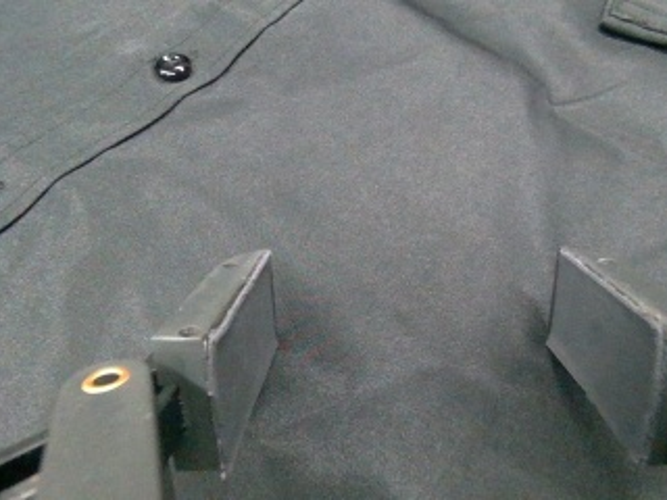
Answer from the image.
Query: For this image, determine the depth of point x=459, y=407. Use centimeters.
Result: From the lens, point x=459, y=407 is about 9.5 centimetres away.
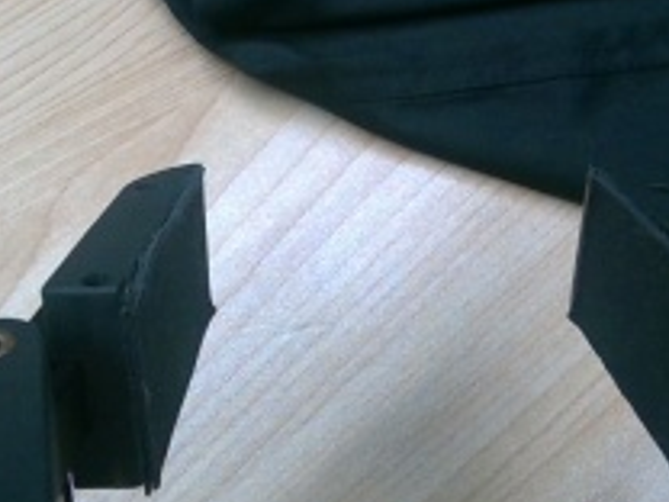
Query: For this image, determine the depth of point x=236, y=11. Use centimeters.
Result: From the lens, point x=236, y=11 is about 17.9 centimetres away.
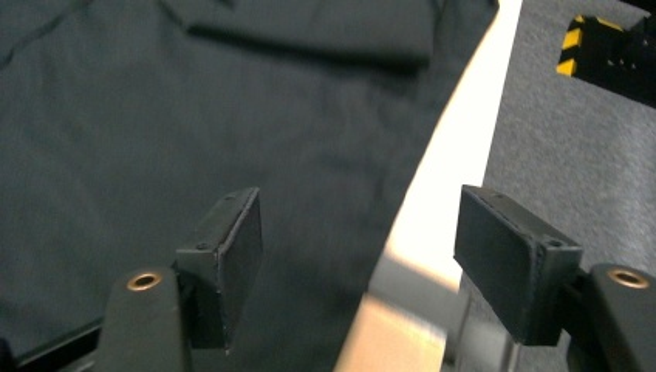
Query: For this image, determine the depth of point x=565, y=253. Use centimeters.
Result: From the lens, point x=565, y=253 is about 6.6 centimetres away.
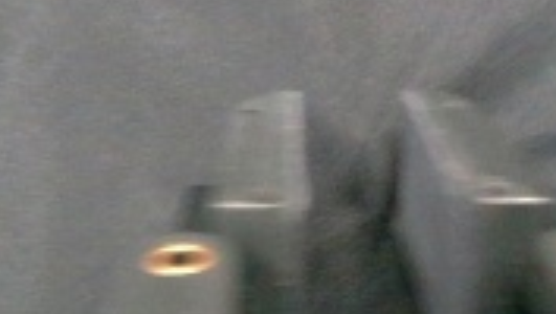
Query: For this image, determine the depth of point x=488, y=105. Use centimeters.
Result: From the lens, point x=488, y=105 is about 10.9 centimetres away.
